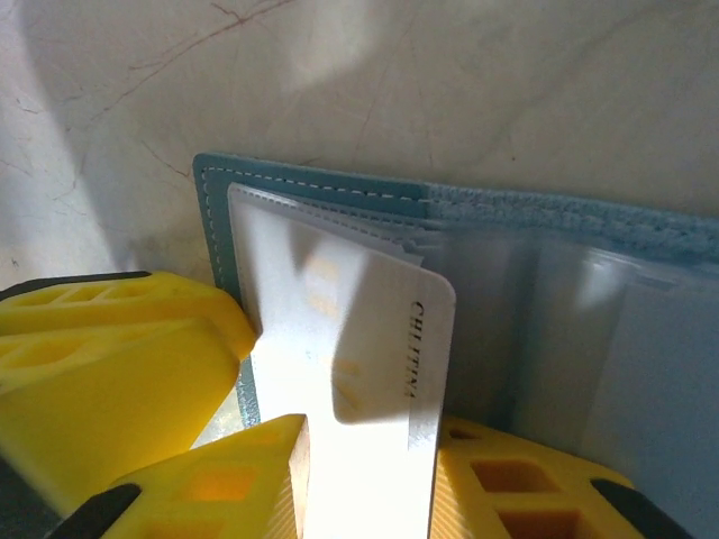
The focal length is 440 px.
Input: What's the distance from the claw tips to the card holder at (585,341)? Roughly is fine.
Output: 5 centimeters
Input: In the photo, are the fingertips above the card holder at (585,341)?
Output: no
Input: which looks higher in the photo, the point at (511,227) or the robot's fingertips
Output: the point at (511,227)
